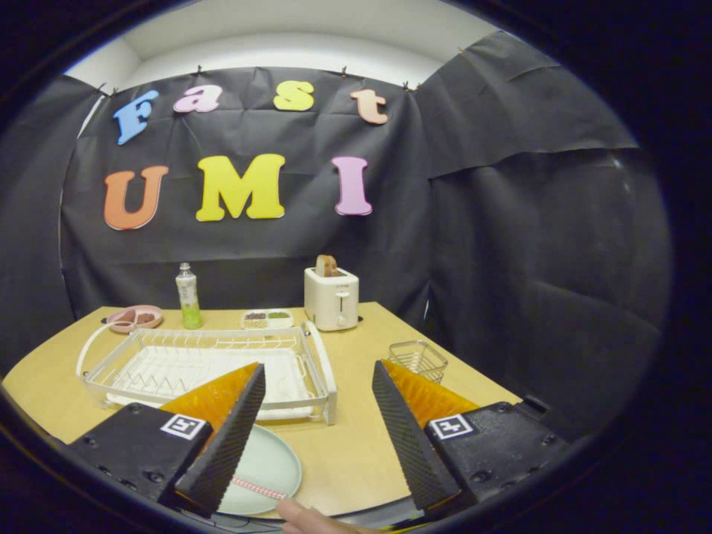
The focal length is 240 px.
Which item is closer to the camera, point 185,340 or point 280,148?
point 185,340

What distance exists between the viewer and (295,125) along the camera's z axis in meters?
0.868

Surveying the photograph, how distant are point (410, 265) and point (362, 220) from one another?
1.091 ft

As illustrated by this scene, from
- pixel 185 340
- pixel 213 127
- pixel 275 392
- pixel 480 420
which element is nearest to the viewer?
pixel 480 420

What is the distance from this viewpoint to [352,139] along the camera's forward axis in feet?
3.225

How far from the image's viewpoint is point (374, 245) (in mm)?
1066

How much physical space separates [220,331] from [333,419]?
0.315 meters

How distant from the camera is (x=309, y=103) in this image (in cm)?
87.5

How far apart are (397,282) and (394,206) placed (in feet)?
1.342

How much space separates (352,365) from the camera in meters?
0.472

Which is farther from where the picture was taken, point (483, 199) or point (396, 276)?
point (396, 276)

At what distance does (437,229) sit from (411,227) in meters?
0.132

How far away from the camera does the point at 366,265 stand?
1058 mm

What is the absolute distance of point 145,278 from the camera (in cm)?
66.5

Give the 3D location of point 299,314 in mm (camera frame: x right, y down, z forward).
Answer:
(-184, 180, 755)

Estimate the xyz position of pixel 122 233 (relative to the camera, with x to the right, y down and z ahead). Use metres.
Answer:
(-0.921, -0.168, 0.594)

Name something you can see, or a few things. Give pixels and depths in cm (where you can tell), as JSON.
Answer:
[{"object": "pink dish", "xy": [135, 318], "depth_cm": 50.0}, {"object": "wooden table", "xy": [352, 452]}, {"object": "green drink bottle", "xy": [187, 297], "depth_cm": 54.1}, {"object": "small divided tray", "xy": [267, 319], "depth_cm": 66.8}, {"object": "white toaster", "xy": [331, 298], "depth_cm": 62.6}, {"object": "red-and-white patterned handle", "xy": [257, 487]}]

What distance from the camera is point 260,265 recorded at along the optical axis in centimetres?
86.8
